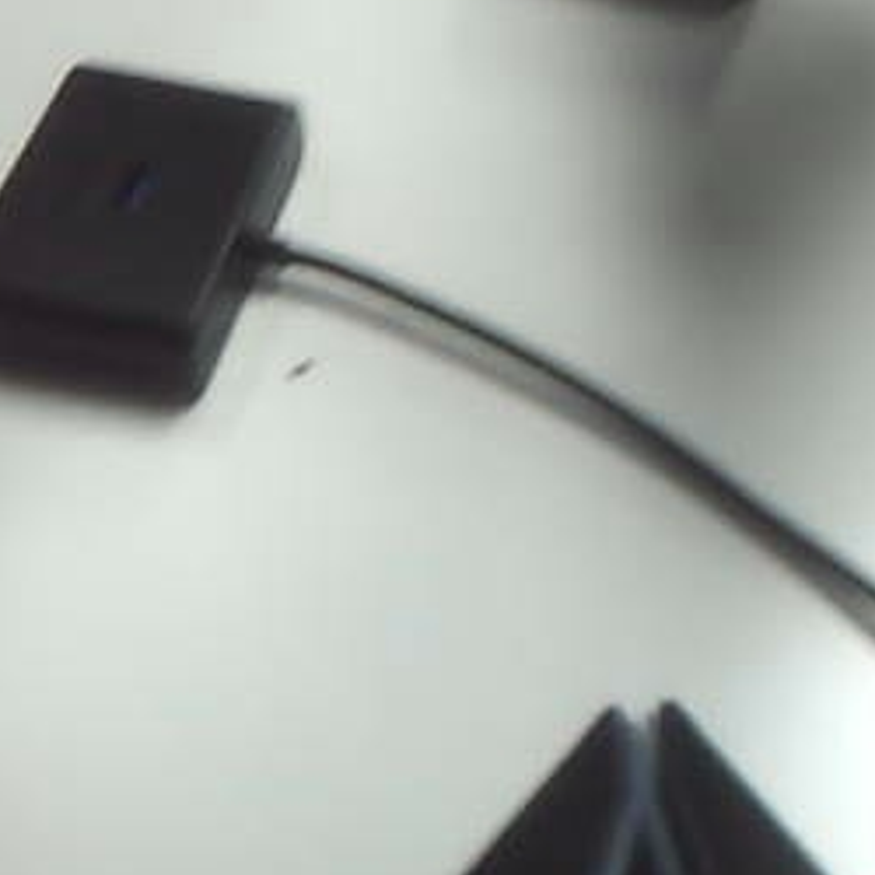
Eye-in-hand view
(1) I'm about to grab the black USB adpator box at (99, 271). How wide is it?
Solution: About 0.053 m.
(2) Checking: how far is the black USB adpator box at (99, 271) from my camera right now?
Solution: About 0.314 m.
